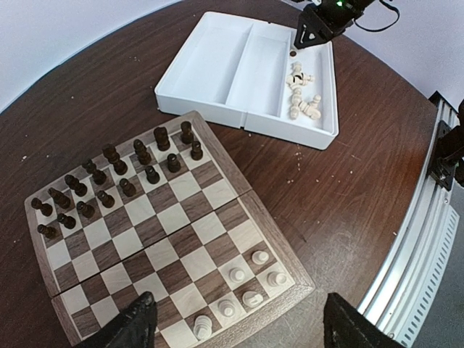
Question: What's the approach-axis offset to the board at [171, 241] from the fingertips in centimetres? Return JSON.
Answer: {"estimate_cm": 14.5}

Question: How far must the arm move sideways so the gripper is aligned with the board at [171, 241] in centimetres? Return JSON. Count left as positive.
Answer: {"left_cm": 7.7}

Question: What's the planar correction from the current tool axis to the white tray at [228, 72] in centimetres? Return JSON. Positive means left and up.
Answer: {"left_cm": 2.4, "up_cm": 9.5}

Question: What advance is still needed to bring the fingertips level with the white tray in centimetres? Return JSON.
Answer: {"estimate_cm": 38.4}

